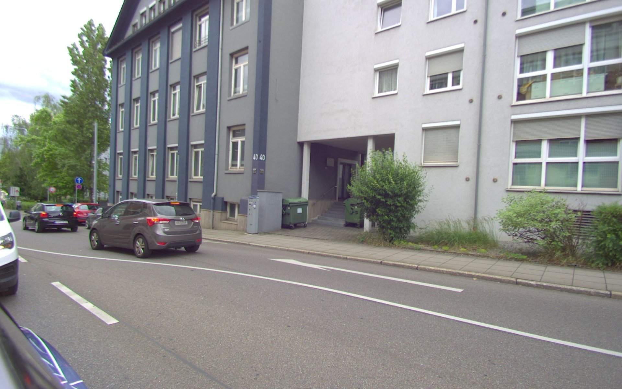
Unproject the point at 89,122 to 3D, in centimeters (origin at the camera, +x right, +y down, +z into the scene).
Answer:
(-2342, -747, 3488)

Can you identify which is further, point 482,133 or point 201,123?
point 201,123

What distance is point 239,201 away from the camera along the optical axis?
52.3 feet

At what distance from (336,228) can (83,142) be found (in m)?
32.2

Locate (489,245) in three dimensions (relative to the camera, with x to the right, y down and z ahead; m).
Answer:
(5.46, 1.51, 9.62)

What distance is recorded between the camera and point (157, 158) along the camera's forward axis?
2169cm

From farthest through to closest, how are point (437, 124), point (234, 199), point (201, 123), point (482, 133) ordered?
point (201, 123) > point (234, 199) > point (437, 124) > point (482, 133)

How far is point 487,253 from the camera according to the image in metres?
8.87

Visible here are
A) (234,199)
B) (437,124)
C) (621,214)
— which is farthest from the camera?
(234,199)

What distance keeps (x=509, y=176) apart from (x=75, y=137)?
4042 cm

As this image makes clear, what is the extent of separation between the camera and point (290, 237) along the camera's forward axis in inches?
527

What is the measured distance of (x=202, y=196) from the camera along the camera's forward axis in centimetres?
1803

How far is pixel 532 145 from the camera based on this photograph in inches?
413

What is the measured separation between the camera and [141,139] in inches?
930

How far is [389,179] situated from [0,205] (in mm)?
9466

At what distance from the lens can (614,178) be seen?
9.18m

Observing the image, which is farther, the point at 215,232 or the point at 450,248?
the point at 450,248

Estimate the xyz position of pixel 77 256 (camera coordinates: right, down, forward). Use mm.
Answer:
(-6102, 1653, 8644)

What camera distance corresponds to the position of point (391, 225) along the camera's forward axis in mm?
10621

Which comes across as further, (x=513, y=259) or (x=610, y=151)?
(x=610, y=151)

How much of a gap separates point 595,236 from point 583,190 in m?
2.62

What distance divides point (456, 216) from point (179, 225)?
30.6ft

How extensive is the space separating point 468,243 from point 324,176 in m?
10.3
